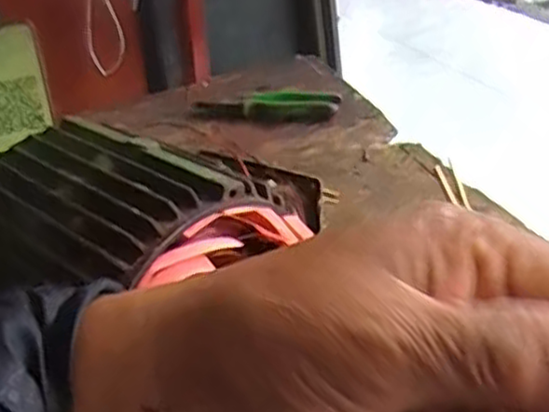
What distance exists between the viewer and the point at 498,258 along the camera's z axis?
195 millimetres

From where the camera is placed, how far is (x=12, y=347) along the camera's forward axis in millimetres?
210

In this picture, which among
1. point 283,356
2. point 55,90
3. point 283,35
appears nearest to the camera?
point 283,356

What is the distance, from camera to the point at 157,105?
1.053 meters

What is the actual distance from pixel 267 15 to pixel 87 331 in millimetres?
1392

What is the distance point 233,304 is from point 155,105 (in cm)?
88.9

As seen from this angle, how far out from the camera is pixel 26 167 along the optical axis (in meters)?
0.558

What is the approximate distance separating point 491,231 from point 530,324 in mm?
38

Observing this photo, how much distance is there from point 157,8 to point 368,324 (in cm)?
124.9

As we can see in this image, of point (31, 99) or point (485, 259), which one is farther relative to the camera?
point (31, 99)

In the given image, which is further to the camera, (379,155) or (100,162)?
(379,155)

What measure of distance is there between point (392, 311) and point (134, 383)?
78mm

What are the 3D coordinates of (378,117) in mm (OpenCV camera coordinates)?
(129, -109, 903)

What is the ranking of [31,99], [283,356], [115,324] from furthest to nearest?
[31,99] > [115,324] > [283,356]

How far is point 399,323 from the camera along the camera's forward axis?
0.175m

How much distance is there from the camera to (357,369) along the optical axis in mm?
177

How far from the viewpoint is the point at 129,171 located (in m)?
0.506

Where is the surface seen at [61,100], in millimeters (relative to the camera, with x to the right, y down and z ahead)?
(-297, -147, 1031)

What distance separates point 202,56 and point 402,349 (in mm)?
994

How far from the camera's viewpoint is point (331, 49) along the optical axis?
63.32 inches

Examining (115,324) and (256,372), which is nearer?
(256,372)

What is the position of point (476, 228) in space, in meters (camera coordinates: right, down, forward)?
(0.056, 0.006, 0.200)

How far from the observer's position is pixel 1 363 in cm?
20.8
